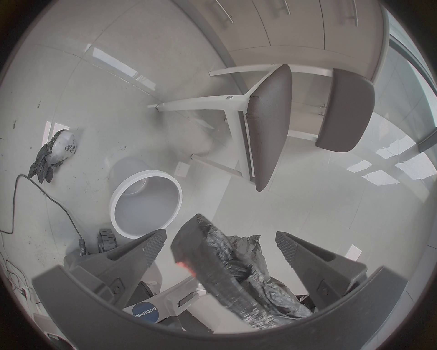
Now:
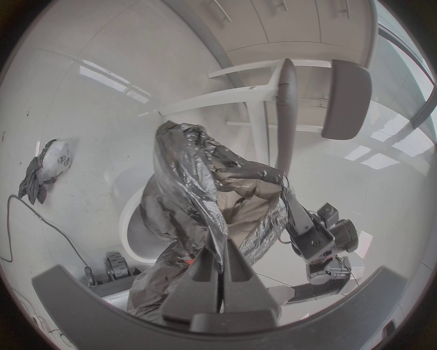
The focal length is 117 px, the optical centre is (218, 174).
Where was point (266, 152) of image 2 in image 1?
[245, 156]
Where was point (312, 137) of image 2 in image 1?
[308, 144]
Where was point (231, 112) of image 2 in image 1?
hidden
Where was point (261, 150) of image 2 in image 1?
[240, 153]
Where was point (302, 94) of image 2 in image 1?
[303, 100]
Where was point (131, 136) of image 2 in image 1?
[129, 128]
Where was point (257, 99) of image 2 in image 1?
[232, 108]
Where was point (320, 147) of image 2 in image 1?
[317, 156]
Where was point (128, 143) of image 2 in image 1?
[126, 135]
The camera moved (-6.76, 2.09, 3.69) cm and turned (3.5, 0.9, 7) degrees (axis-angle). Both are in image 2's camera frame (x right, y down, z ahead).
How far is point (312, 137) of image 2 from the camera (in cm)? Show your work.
Match in image 1: (308, 144)
Lens distortion: too large to triangulate
Depth: about 83.8 cm
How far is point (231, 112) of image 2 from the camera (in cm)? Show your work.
Match in image 1: hidden, so can't triangulate
Depth: about 80.4 cm
